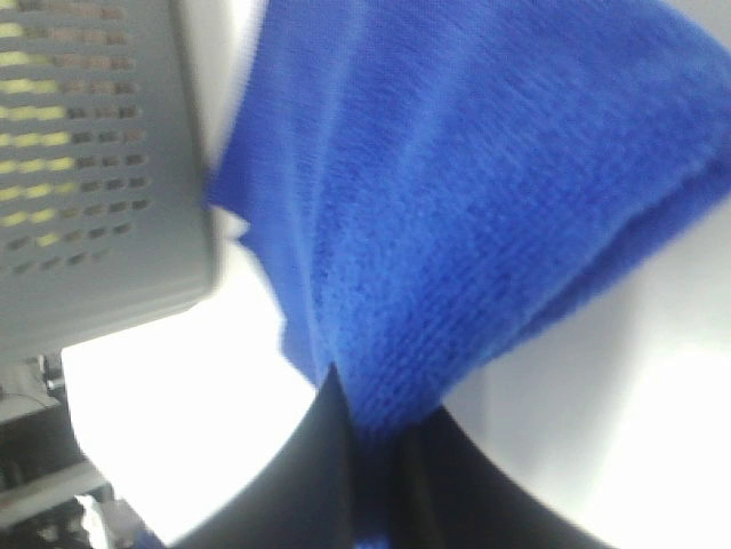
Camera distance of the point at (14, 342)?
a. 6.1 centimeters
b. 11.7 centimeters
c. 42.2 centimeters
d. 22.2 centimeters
d
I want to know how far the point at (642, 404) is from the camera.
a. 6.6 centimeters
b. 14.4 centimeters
b
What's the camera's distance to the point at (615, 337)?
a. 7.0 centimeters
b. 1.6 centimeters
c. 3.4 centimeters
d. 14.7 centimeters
d
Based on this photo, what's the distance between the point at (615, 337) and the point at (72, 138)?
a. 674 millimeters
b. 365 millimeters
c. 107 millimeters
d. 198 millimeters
d
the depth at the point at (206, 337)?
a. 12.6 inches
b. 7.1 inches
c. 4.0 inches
a
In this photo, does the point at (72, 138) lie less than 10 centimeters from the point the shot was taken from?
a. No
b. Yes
a
